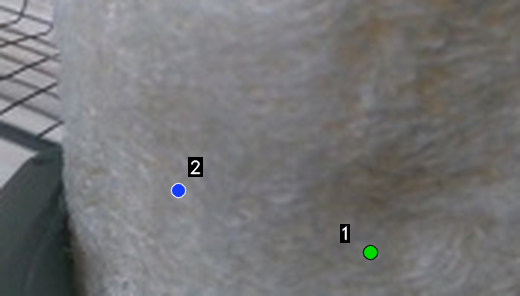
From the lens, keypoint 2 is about 0.06 metres away.
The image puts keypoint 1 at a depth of 0.06 metres.
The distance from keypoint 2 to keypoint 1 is 0.02 metres.
